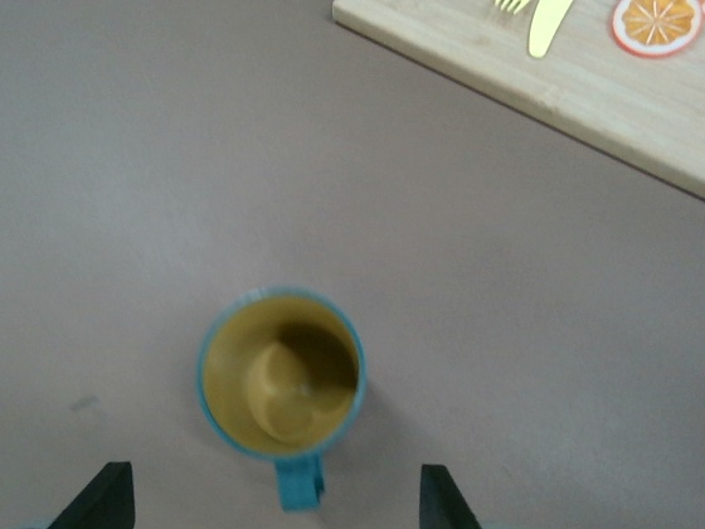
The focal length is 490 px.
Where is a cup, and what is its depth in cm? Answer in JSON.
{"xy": [282, 359], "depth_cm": 33.0}
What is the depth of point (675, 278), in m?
0.324
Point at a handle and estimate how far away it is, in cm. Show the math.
Position in the image: (298, 475)
Edge pixels: (297, 458), (305, 509)
Apparent size = √((305 - 297)² + (509 - 458)²) = 52 px
Actual size ≈ 2.5 cm
Distance from the camera = focal length × actual size / apparent size = 490 × 2.5 / 52 = 23.6 cm
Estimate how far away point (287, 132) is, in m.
0.382
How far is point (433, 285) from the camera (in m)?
0.338
